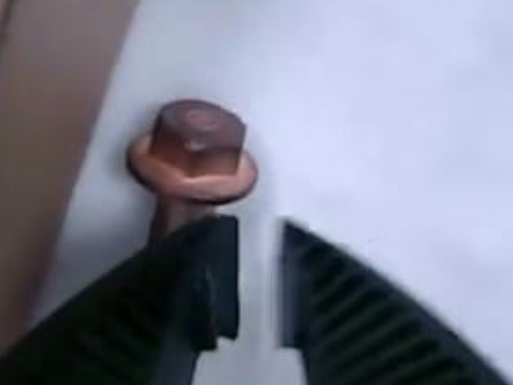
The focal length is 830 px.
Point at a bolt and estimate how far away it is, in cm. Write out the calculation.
Pixel: (195, 161)
Endpoints: (172, 104), (209, 211)
Size in the image = √((209 − 172)² + (211 − 104)²) = 113 px
Physical size ≈ 1.8 cm
Depth = focal length × physical size / size in the image = 830 × 1.8 / 113 = 13.2 cm
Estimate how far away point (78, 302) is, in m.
0.111
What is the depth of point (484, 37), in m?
0.134
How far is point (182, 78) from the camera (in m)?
0.142
